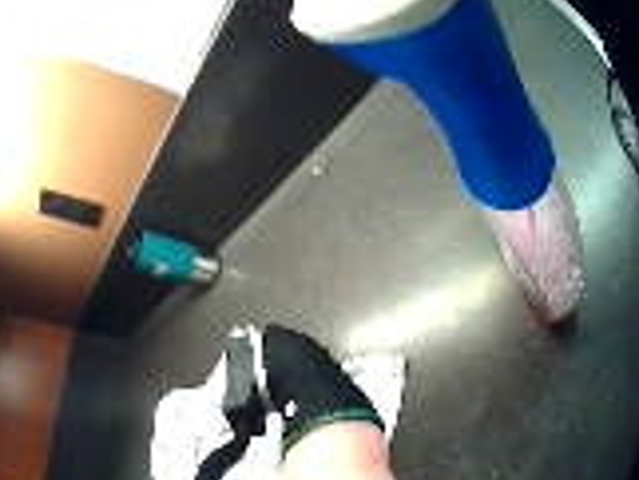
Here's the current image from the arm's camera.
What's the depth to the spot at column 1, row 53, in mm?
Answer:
216 mm
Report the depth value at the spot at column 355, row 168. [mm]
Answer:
448 mm
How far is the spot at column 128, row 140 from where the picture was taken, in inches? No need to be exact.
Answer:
16 in
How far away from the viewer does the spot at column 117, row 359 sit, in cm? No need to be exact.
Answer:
89 cm
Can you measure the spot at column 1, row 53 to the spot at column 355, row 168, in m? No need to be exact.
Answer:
0.49 m
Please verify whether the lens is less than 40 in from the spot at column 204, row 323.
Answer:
yes
